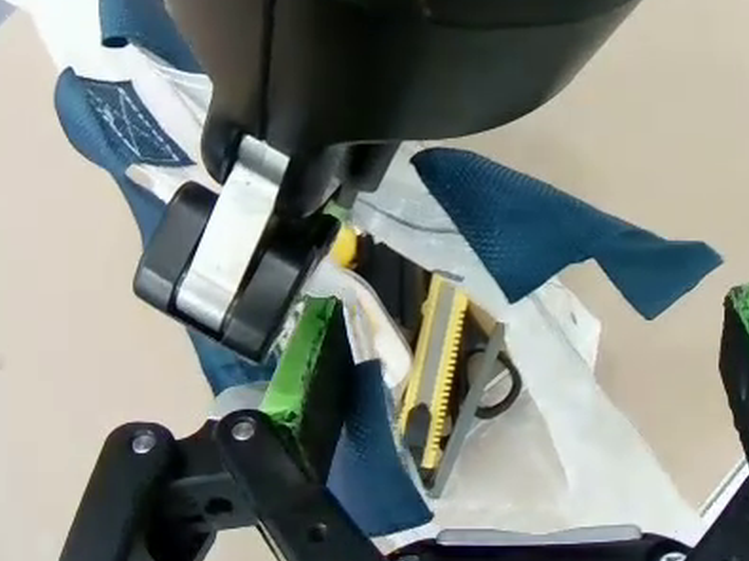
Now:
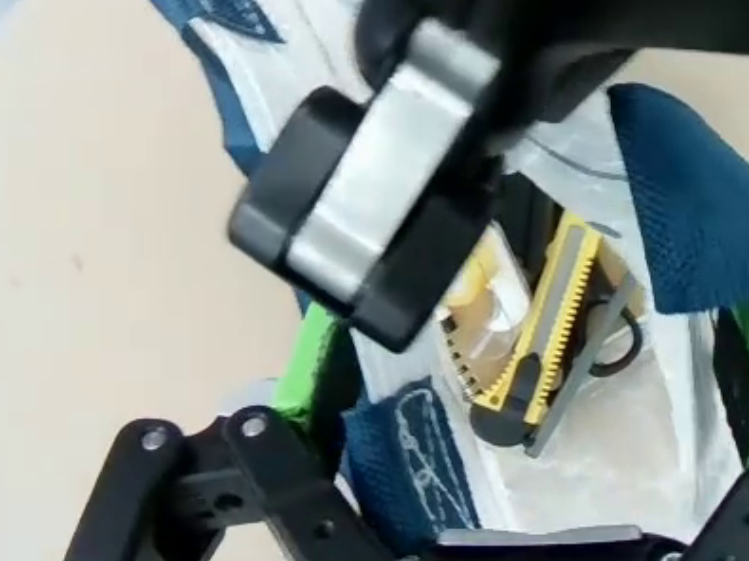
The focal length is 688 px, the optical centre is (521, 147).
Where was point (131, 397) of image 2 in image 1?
[62, 486]
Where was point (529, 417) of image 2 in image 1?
[426, 462]
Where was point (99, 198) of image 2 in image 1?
[11, 300]
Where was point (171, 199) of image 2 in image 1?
[77, 296]
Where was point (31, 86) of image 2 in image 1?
out of view
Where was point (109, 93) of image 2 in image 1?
[10, 200]
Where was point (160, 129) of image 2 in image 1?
[60, 231]
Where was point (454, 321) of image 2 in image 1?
hidden
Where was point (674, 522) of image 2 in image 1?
hidden
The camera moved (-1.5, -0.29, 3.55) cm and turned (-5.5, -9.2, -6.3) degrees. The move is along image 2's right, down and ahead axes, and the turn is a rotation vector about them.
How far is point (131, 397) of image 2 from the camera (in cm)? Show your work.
Match in image 1: (62, 486)
Lens distortion: too large to triangulate
Depth by eye ≈ 36.5 cm
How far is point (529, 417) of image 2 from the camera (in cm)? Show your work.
Match in image 1: (426, 462)
Lens distortion: too large to triangulate
Depth by eye ≈ 36.3 cm
